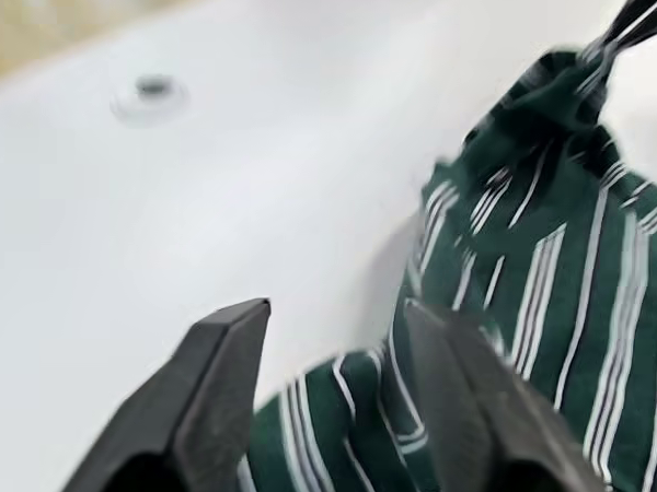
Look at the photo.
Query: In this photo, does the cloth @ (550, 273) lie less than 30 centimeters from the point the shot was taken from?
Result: yep
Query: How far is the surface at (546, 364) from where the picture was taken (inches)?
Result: 5.4
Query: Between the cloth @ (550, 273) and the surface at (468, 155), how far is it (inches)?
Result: 3.2
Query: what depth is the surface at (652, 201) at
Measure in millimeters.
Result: 201
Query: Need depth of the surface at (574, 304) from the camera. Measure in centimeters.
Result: 15.3
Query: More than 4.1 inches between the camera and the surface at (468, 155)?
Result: yep
